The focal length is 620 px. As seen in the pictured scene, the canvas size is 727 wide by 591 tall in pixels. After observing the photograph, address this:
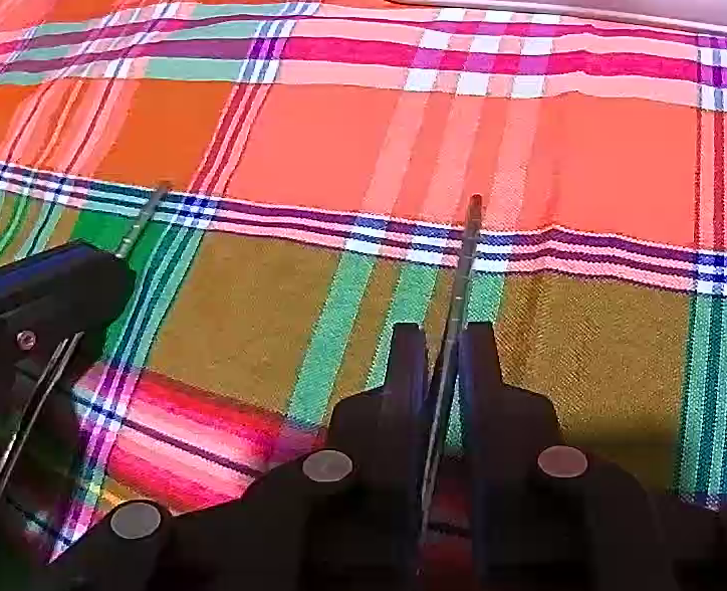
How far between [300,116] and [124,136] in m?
0.068

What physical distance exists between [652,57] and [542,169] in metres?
0.049

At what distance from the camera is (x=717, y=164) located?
12.7cm

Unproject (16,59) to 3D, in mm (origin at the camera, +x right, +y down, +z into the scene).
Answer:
(-175, -106, 254)

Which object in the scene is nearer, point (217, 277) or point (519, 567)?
point (519, 567)

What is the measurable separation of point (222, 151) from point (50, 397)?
8.9 centimetres

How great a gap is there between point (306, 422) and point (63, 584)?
0.249 ft

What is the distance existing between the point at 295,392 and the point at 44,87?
0.600 ft

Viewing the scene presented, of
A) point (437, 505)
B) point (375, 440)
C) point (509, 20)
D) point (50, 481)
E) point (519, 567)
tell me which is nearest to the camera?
point (519, 567)

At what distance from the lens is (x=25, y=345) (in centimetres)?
13.2

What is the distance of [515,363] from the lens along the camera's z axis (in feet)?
0.407

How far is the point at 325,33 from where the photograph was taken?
0.187 metres

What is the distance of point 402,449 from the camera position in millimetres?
87

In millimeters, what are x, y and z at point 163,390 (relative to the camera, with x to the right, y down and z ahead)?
(-50, 25, 148)

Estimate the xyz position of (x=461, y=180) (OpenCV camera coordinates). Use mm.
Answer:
(24, -28, 148)

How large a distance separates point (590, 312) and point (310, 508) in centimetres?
7.5

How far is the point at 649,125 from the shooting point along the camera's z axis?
0.137m

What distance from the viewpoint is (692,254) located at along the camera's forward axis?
12.0cm

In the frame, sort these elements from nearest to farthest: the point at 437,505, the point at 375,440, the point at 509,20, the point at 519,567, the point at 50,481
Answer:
the point at 519,567 → the point at 375,440 → the point at 437,505 → the point at 50,481 → the point at 509,20

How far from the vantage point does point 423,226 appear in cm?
14.6

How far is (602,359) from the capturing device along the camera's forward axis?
0.387 ft

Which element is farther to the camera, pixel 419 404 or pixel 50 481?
pixel 50 481
